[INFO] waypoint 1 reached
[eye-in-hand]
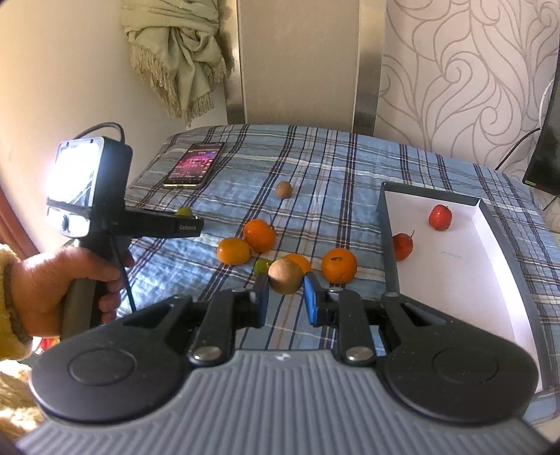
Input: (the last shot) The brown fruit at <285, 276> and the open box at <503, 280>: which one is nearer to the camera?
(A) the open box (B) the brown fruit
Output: B
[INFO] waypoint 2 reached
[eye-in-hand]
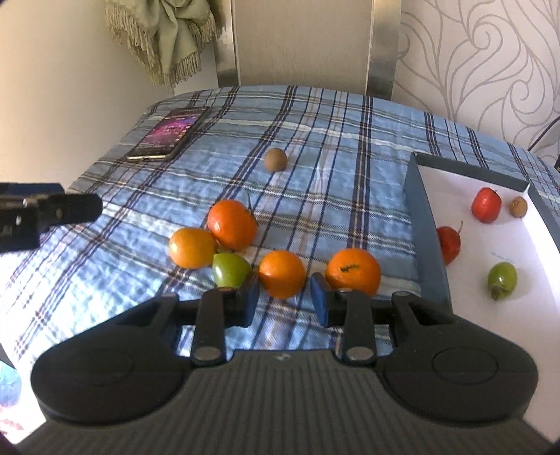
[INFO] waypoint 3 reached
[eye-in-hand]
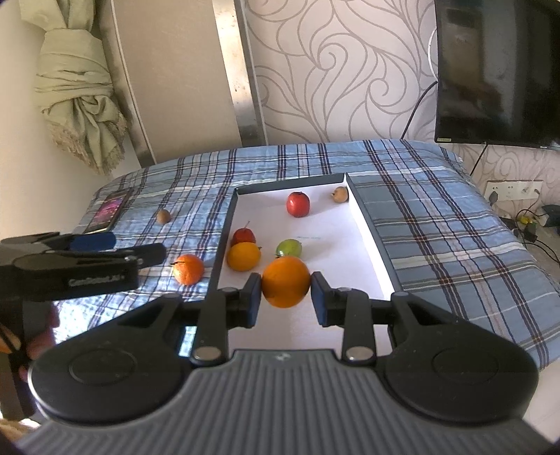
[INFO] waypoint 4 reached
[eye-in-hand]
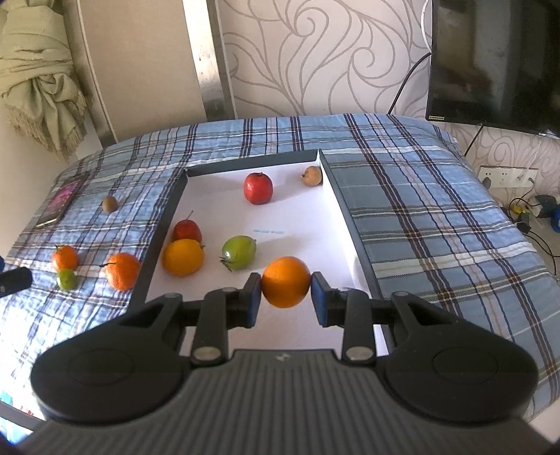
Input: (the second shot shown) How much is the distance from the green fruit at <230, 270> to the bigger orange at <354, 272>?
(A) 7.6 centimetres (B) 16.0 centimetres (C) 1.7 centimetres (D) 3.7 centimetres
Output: A
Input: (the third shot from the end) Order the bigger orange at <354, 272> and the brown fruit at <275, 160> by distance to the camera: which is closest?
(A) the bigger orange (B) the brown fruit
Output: A
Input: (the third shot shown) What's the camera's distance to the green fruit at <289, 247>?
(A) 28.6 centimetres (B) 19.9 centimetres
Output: A
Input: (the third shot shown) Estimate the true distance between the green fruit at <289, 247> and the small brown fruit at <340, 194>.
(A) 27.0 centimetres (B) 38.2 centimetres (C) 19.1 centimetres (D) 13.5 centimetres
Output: D
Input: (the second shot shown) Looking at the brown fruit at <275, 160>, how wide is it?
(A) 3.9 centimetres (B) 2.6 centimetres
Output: B
